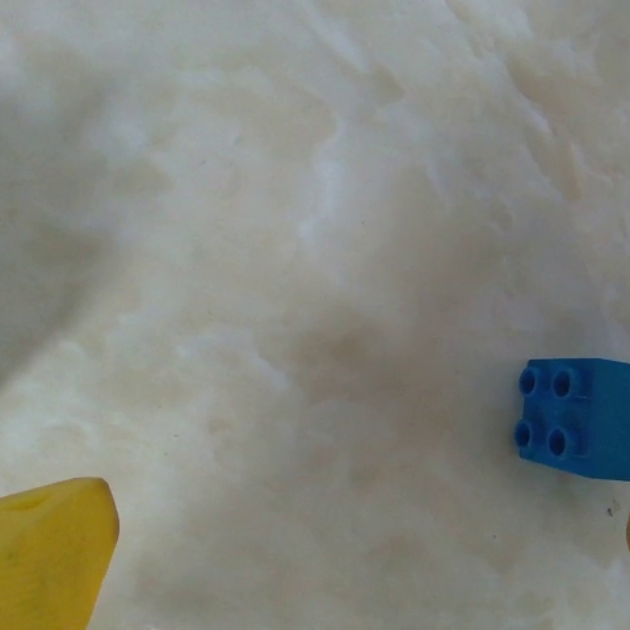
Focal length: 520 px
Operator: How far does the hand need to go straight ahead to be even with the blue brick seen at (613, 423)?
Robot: 0.042m in the pointing direction.
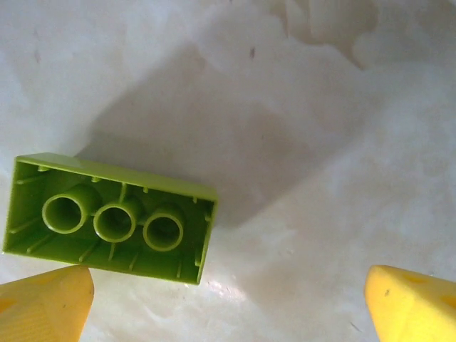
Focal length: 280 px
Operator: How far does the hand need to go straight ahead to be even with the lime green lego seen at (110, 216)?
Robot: 0.019m in the pointing direction.
